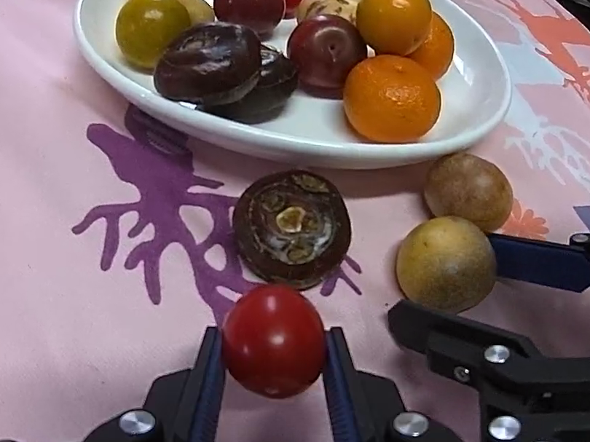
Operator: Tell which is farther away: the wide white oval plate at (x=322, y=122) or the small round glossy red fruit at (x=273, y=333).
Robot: The wide white oval plate.
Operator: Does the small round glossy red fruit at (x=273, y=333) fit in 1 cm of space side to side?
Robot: No.
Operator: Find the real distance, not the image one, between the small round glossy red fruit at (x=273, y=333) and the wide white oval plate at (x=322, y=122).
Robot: Approximately 13.1 cm.
